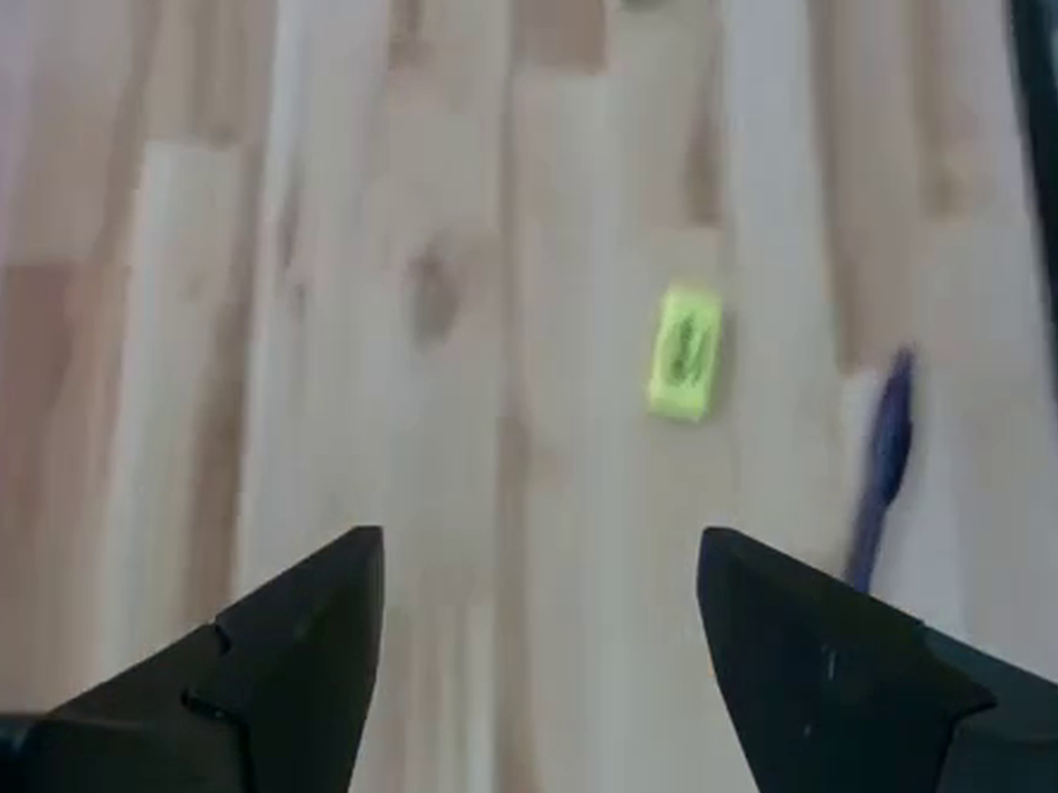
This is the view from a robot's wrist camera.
length of the yellow-green eraser at x=687, y=351	52 mm.
object width the yellow-green eraser at x=687, y=351	26 mm.
the yellow-green eraser at x=687, y=351 distance from viewpoint	287 mm.
